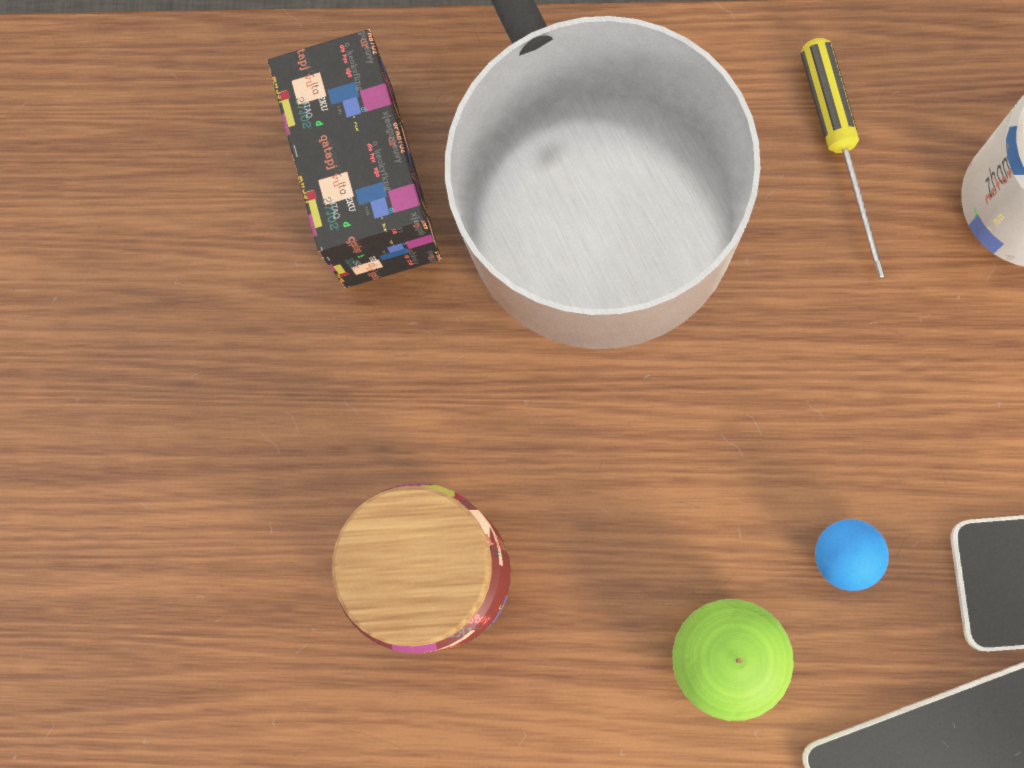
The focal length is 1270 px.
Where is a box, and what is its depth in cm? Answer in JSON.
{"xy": [353, 159], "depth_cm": 71.2}
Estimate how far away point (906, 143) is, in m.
0.773
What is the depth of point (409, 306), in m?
0.775
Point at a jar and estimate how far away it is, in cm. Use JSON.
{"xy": [420, 569], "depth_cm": 63.7}
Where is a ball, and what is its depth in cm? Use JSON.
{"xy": [851, 554], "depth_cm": 69.0}
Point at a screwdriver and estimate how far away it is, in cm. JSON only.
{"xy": [836, 117], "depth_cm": 75.9}
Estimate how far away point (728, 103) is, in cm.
70.5
